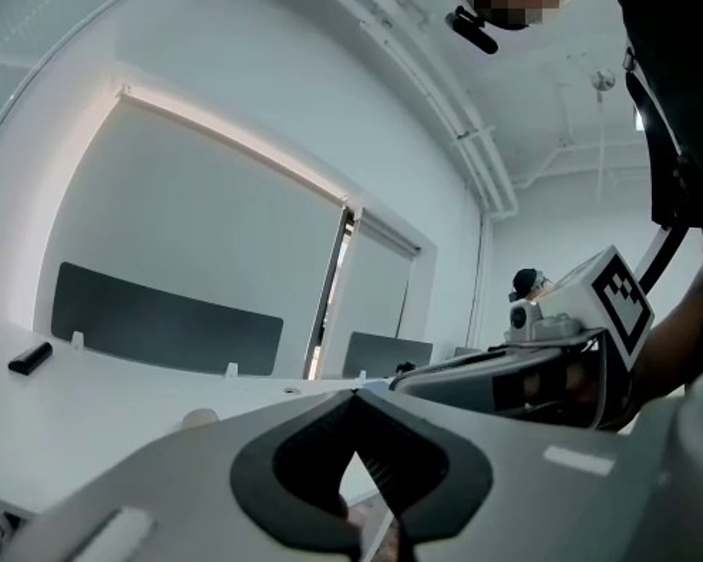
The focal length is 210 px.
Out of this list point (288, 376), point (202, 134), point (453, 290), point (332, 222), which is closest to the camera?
point (202, 134)

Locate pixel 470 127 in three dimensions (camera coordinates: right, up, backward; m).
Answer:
(1.058, 1.398, -1.556)

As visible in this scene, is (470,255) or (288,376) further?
(470,255)

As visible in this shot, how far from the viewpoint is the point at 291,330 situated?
1052 millimetres

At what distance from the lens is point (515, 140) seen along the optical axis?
208.3 centimetres

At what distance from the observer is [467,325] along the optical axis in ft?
7.408

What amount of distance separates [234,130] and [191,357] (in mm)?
985

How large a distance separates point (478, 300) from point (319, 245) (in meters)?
2.136

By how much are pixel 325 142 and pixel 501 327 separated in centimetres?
268.8

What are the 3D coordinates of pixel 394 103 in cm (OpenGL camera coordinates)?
(33.8, 142.9, -142.6)

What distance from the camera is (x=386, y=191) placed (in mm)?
1309

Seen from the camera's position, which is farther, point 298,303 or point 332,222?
point 332,222

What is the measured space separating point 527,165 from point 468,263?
1.917m

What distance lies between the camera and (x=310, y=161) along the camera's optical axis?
1.007m

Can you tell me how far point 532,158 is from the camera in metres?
2.224

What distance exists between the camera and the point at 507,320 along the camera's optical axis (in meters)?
2.259

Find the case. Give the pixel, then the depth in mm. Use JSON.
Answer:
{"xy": [199, 417], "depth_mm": 311}

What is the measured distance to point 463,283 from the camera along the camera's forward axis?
83.72 inches
